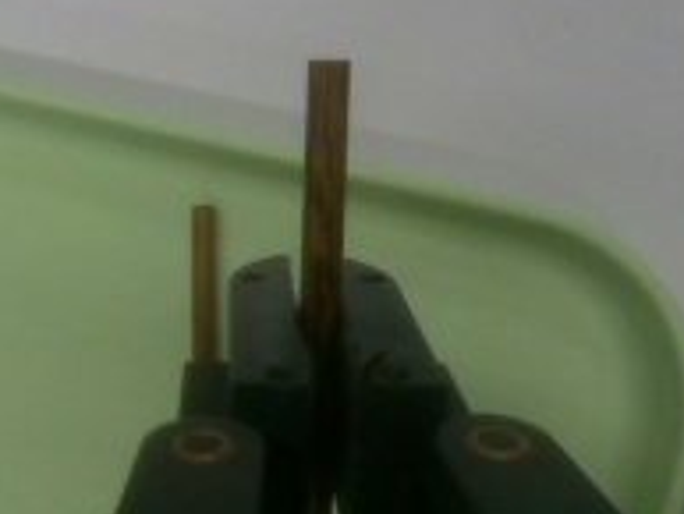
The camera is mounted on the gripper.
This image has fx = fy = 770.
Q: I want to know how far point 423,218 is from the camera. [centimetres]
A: ~13.8 centimetres
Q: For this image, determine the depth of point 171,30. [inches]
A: ~5.9 inches
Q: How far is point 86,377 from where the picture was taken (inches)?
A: ~5.7 inches
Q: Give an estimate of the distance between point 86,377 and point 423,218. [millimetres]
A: ~71 millimetres
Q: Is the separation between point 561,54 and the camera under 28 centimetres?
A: yes
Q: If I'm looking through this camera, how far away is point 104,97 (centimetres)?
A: ~14.8 centimetres
